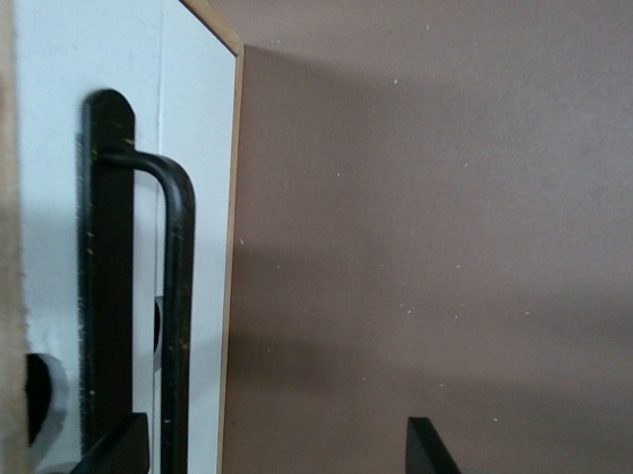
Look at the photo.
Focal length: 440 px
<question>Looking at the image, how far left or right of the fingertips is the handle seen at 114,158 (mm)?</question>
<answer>Left 62 millimeters</answer>
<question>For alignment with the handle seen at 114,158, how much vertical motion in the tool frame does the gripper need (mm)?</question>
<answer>Up 106 millimeters</answer>
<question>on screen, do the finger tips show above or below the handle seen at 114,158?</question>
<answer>Below</answer>
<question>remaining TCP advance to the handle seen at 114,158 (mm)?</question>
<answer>About 10 millimeters</answer>
